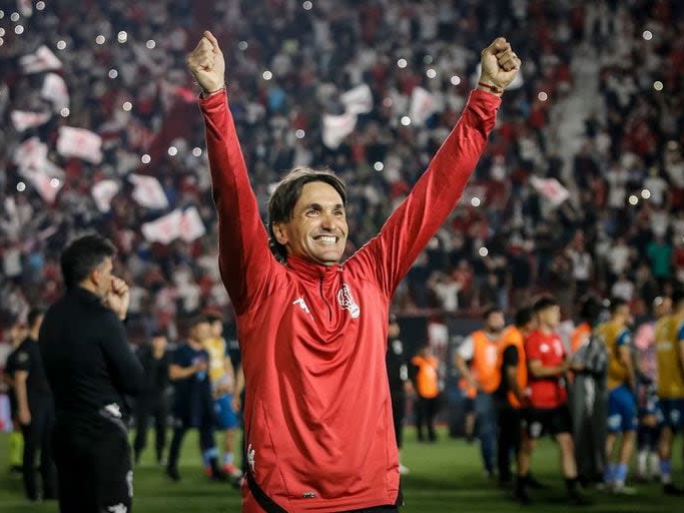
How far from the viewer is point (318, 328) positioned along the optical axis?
3.95 meters

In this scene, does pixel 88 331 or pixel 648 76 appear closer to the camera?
pixel 88 331

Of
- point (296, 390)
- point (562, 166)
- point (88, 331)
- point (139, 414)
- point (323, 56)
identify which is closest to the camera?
point (296, 390)

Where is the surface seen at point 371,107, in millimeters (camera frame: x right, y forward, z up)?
(757, 31012, 3879)

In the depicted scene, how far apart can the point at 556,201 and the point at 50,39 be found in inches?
665

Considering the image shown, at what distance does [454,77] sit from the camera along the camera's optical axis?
31.6 metres

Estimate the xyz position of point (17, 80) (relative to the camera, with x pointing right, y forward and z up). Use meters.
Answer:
(-9.28, 33.89, 5.03)

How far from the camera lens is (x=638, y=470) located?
15133 millimetres

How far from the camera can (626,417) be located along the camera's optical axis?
46.0 ft

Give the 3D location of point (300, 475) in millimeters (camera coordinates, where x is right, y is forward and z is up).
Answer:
(-133, 3852, -710)

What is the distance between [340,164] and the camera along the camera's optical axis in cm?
2967

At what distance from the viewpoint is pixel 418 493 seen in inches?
542

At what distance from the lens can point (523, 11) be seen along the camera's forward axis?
3322 cm

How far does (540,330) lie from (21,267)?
1759 cm

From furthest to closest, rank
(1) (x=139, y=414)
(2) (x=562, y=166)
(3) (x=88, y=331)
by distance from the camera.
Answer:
(2) (x=562, y=166) → (1) (x=139, y=414) → (3) (x=88, y=331)

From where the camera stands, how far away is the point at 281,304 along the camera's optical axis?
399 centimetres

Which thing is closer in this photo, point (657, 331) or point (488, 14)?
point (657, 331)

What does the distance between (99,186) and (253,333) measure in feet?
84.0

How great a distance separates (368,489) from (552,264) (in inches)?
852

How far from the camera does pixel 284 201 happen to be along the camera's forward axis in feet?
13.8

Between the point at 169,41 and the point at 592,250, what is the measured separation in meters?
15.8

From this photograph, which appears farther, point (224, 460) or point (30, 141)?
point (30, 141)

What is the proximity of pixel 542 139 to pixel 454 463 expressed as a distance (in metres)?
13.7
